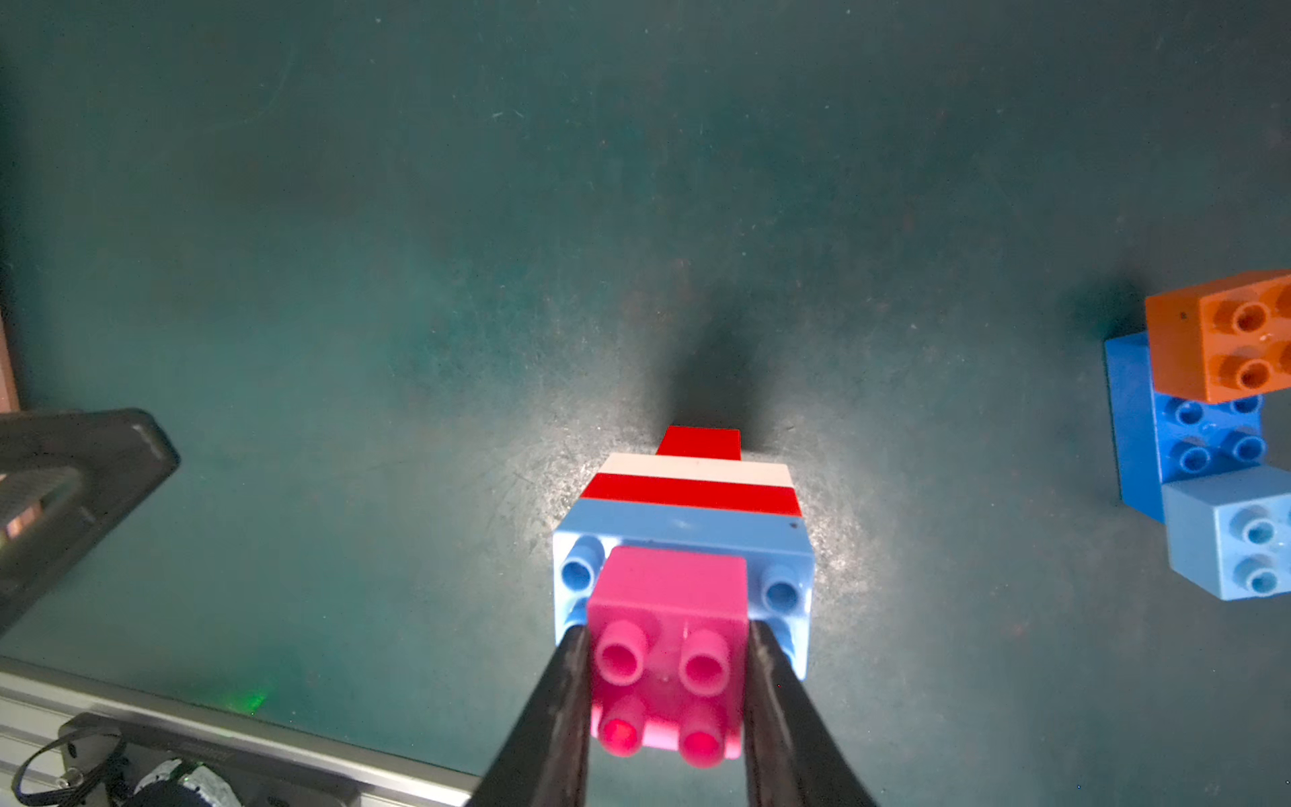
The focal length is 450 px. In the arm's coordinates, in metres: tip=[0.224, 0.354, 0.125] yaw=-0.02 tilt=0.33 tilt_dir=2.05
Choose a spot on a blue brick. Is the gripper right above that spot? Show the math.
Blue brick: pixel (1181, 438)
Spot straight below the gripper: (651, 656)
Gap right in the picture ~ 0.172 m
Gap up in the picture ~ 0.027 m
Picture right, in the arm's axes = (cos(yaw), sin(yaw)) = (cos(-0.02), sin(-0.02)) = (1.000, -0.020)
Picture up, in the arm's axes = (-sin(yaw), cos(yaw)) = (0.020, 1.000)
Move = gap right * picture right + gap up * picture up = 0.172 * (1.000, -0.020) + 0.027 * (0.020, 1.000) = (0.173, 0.024) m
Goal = tip + move = (0.224, 0.354) + (0.173, 0.024) = (0.397, 0.378) m
Length of the move = sqrt(0.173**2 + 0.024**2) = 0.175 m
Lined up (within 0.02 m)? 0.175 >= 0.02, so no
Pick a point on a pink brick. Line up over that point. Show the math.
Pink brick: pixel (670, 600)
Spot straight below the gripper: (651, 656)
Gap right in the picture ~ 0.005 m
Gap up in the picture ~ 0.017 m
Picture right, in the arm's axes = (cos(yaw), sin(yaw)) = (cos(-0.02), sin(-0.02)) = (1.000, -0.020)
Picture up, in the arm's axes = (-sin(yaw), cos(yaw)) = (0.020, 1.000)
Move = gap right * picture right + gap up * picture up = 0.005 * (1.000, -0.020) + 0.017 * (0.020, 1.000) = (0.005, 0.017) m
Goal = tip + move = (0.224, 0.354) + (0.005, 0.017) = (0.229, 0.371) m
Length of the move = sqrt(0.005**2 + 0.017**2) = 0.018 m
Lined up already (within 0.02 m)? 0.018 < 0.02, so yes
